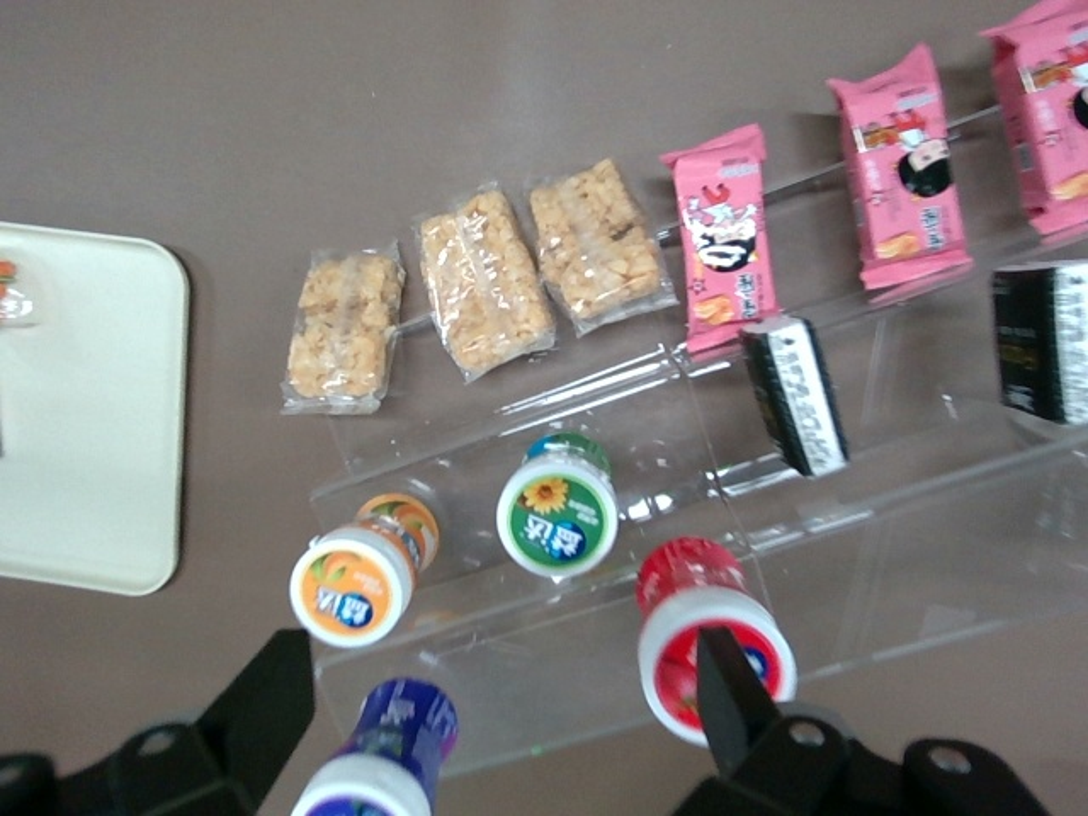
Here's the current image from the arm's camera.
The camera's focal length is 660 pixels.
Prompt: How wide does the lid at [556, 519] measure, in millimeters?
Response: 53 mm

